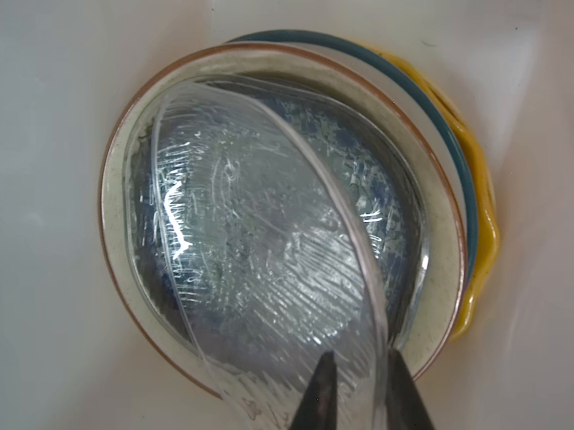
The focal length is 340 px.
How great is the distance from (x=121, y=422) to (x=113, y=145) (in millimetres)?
141

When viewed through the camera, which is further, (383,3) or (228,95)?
(383,3)

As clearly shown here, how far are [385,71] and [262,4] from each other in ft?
0.332

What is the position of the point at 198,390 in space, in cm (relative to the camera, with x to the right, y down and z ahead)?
(-5.0, 9.9, 23.2)

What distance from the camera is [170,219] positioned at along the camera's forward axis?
182 millimetres

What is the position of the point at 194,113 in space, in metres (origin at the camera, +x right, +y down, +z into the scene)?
(-0.038, -0.042, 0.153)

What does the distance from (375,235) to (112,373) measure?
0.539 feet

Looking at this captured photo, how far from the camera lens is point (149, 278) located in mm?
196

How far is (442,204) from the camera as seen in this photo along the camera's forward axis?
13.0 centimetres

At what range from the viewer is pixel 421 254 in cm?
14.4

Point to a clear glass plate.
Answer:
[249,223]

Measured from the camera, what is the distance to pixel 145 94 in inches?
6.07

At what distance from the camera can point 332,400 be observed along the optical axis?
0.082 meters

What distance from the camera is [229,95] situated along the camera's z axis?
0.481 feet

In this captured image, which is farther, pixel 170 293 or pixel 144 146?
pixel 170 293

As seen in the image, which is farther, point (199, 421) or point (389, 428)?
point (199, 421)

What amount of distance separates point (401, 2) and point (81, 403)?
25.9 centimetres

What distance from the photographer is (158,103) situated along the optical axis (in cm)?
15.4
